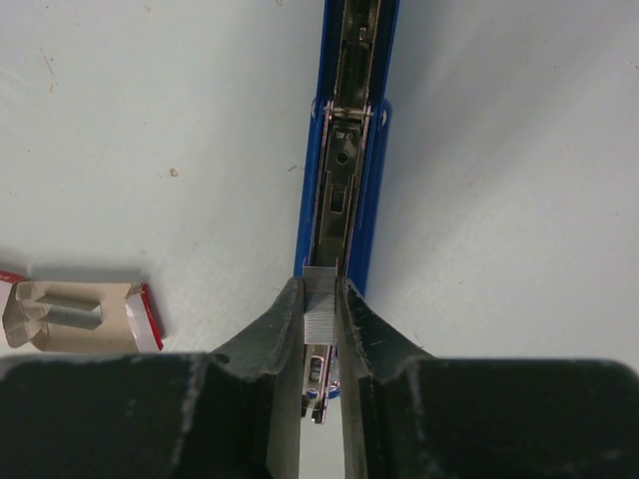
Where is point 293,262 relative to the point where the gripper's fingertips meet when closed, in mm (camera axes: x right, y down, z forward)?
(-14, -7, 43)

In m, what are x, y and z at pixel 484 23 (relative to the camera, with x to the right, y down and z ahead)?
(0.061, -0.083, 0.147)

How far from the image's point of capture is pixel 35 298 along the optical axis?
0.713ft

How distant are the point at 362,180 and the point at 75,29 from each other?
0.14 meters

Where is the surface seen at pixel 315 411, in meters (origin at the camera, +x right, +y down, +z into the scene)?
(-0.004, 0.078, 0.179)

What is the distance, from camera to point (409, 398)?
0.122 feet

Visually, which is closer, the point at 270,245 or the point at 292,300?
the point at 292,300

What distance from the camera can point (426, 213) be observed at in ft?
0.57

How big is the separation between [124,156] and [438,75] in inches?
5.81

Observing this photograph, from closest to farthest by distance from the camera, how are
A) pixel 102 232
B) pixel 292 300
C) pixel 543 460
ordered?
pixel 543 460 < pixel 292 300 < pixel 102 232

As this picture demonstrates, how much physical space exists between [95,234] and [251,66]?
0.12 m

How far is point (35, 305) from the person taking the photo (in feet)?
0.71

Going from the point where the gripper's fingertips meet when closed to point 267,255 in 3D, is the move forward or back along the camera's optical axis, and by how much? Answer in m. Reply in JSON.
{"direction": "forward", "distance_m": 0.044}

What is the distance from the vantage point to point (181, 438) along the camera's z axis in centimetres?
3.0

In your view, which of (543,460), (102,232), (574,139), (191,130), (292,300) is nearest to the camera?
(543,460)

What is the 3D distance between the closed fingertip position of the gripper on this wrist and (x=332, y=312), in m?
0.01

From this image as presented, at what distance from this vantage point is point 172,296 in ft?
0.69

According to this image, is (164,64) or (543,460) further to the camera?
(164,64)

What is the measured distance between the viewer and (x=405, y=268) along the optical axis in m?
0.18

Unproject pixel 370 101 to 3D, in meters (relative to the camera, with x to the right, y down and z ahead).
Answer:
(0.017, -0.050, 0.139)

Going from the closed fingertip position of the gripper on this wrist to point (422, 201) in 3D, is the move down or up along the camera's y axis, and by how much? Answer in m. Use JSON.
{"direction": "up", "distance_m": 0.035}

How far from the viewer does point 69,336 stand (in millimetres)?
223

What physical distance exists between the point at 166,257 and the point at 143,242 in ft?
0.05

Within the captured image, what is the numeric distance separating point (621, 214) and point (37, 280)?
294 millimetres

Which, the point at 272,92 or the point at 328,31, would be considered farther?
the point at 272,92

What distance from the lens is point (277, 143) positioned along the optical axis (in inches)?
6.86

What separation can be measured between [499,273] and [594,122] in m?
0.07
